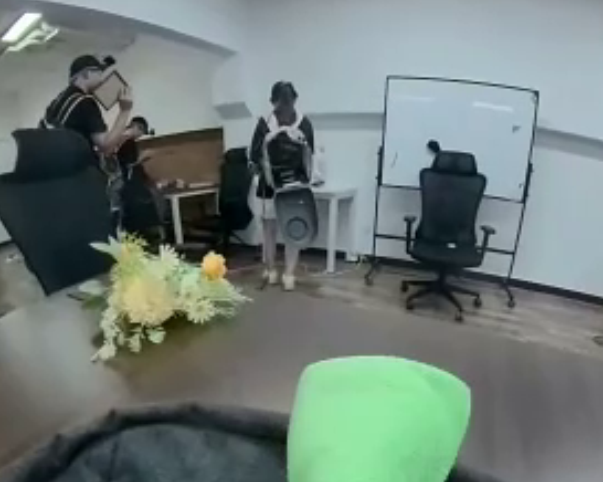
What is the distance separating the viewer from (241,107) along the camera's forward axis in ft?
11.348

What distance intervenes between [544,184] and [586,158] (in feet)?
1.401

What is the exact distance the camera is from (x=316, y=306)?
457 millimetres

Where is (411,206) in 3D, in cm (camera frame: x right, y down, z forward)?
(95.7, -33.0, 292.2)

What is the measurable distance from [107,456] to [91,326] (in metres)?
0.341

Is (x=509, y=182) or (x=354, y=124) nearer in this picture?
(x=509, y=182)

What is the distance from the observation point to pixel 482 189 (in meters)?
2.324

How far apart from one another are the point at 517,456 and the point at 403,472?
0.174 meters

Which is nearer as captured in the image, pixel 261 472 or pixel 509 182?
pixel 261 472

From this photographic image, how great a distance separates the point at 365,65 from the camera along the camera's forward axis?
3.003 metres

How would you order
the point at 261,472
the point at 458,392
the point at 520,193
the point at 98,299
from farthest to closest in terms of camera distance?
1. the point at 520,193
2. the point at 98,299
3. the point at 261,472
4. the point at 458,392

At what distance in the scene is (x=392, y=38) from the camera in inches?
112.31

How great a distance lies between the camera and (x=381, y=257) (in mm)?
3184

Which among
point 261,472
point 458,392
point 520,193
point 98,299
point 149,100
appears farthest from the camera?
point 149,100

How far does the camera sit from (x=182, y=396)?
0.887 feet

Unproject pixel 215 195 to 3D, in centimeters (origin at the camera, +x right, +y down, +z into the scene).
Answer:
(-96.5, -52.6, 391.0)

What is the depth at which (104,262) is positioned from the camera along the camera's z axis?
123.2 cm

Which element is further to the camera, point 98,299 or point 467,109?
point 467,109

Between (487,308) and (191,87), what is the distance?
149.36 inches

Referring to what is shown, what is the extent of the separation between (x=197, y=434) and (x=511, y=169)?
9.342 feet

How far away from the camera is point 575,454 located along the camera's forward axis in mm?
165

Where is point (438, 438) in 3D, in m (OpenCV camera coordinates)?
(0.046, 0.065, 0.092)

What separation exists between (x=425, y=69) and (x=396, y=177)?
101.0cm
